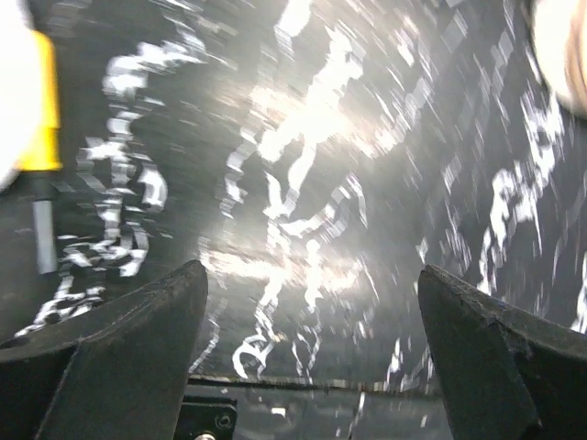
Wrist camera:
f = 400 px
In the gripper's forward direction, the gap from the tips to the yellow-and-black screwdriver at 39,160 measures 10.0 centimetres.
The arm's lateral step to align the jaws with the yellow-and-black screwdriver at 39,160 is 16.7 centimetres left.
